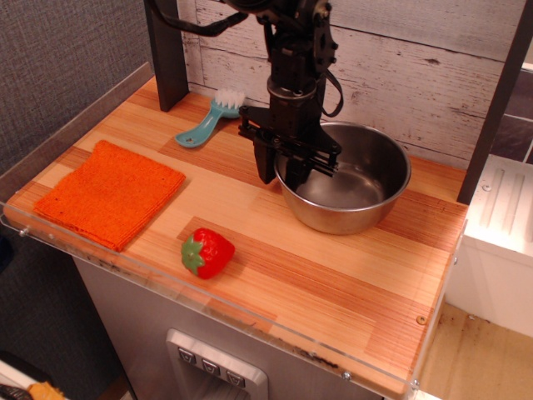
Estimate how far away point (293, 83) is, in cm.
39.2
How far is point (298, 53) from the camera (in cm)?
37.3
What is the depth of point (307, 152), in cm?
43.5
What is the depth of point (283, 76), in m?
0.393
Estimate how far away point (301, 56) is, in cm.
37.2
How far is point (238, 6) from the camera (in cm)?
29.2
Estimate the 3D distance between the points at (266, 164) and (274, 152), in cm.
1.5
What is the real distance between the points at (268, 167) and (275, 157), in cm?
1.1
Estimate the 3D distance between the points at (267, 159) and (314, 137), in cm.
5.5
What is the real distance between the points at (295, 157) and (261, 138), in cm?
3.7
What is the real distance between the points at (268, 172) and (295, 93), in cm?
10.4
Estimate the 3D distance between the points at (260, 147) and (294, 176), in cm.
4.0
